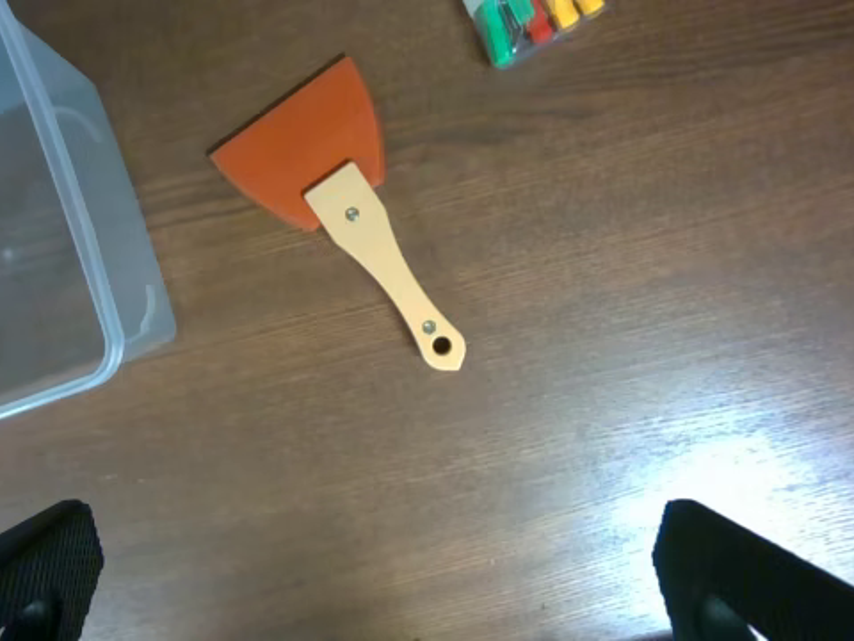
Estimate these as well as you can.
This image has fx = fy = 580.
pre-approach gripper alignment for the orange scraper blade - Left by 3.2 centimeters; up by 3.1 centimeters
the orange scraper blade distance from lens - 32.8 centimeters
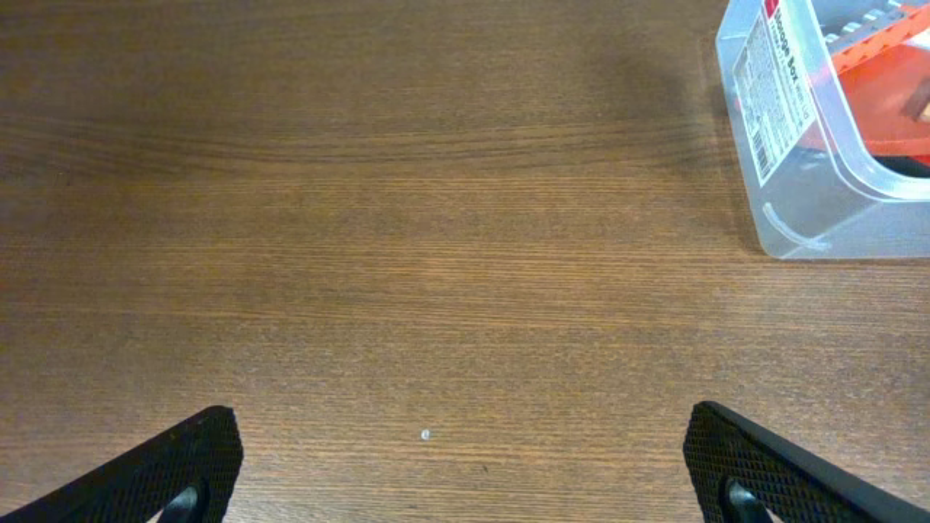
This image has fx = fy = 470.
pre-approach gripper alignment for the label at pixel (776, 102) - Right by 14.7 centimeters; up by 4.3 centimeters
the label at pixel (776, 102) distance from lens - 22.1 centimeters
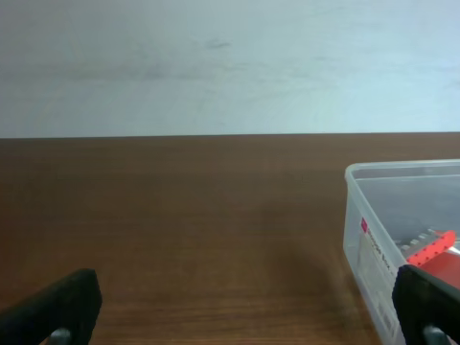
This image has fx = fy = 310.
the label at pixel (377, 271) distance from lens - 24.1 centimeters
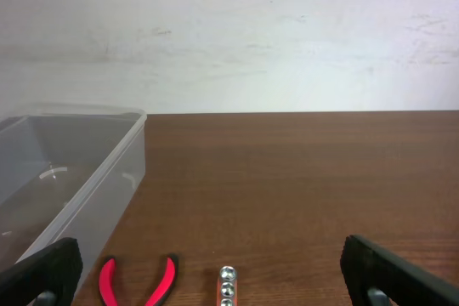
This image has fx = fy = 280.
the pliers distance from lens - 25.0 centimeters
